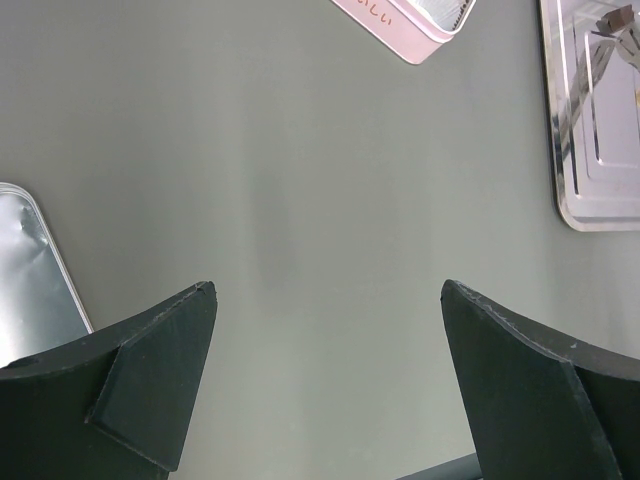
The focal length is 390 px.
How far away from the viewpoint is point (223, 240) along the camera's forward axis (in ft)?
1.055

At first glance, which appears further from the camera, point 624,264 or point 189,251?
point 624,264

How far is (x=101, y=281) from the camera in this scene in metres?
0.288

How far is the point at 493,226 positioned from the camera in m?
0.421

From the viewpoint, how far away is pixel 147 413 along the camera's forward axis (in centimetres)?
9.5

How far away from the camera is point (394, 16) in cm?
35.9

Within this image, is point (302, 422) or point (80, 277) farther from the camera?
point (302, 422)

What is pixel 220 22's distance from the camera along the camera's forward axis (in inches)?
13.19

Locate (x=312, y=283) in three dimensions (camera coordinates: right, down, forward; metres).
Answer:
(-0.011, 0.038, 0.345)

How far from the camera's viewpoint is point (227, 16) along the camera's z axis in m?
0.338

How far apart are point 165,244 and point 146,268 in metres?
0.023

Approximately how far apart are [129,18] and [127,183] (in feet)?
0.442

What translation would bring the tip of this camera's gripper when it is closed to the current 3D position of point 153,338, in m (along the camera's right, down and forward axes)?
(-0.044, 0.005, -0.052)

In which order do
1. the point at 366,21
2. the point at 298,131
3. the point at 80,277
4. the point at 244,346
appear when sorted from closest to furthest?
the point at 80,277
the point at 244,346
the point at 298,131
the point at 366,21

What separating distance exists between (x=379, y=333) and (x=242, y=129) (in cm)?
22.1

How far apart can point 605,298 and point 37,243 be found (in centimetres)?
58.7

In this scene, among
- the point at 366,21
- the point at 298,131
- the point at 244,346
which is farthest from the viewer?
the point at 366,21

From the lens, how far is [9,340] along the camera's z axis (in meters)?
0.265

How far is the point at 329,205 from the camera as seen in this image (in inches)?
14.03

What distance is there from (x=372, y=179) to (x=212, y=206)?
151 mm

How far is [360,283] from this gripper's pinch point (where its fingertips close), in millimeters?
215

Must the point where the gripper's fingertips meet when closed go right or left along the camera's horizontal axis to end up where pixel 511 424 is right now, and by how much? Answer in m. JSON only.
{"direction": "right", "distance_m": 0.043}

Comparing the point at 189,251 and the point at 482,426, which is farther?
the point at 189,251

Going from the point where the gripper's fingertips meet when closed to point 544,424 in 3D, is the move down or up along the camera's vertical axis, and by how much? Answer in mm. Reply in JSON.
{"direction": "down", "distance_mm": 18}

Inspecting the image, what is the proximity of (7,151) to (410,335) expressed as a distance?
0.359m

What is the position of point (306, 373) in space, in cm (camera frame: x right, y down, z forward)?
(-1.6, 11.5, 33.7)

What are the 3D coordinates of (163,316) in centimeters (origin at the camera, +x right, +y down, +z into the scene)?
(-4.4, 2.1, 10.6)
